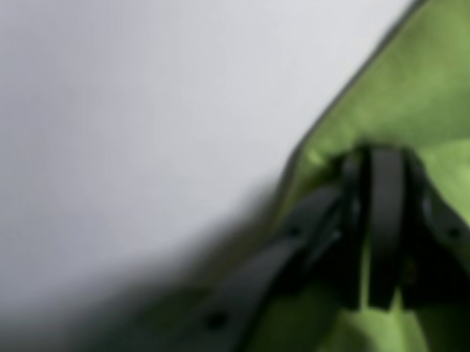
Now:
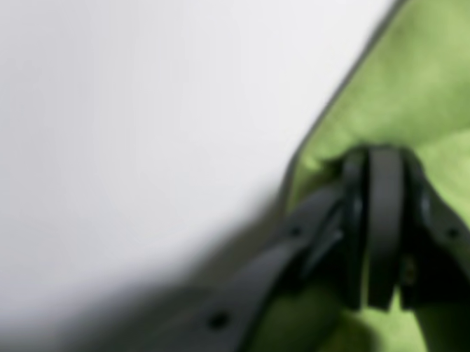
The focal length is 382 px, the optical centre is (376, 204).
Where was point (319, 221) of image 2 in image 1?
on the gripper
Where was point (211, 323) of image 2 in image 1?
on the gripper
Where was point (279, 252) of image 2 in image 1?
on the gripper
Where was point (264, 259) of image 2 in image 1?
on the gripper
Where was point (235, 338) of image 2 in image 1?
on the gripper
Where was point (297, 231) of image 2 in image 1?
on the gripper
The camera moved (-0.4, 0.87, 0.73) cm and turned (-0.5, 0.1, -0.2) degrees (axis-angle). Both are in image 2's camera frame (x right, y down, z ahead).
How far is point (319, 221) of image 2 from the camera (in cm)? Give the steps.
In image 1: it moves with the camera, so can't triangulate
Estimated depth ≈ 9.0 cm
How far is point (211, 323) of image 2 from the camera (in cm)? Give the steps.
In image 1: it moves with the camera, so can't triangulate
Estimated depth ≈ 6.4 cm
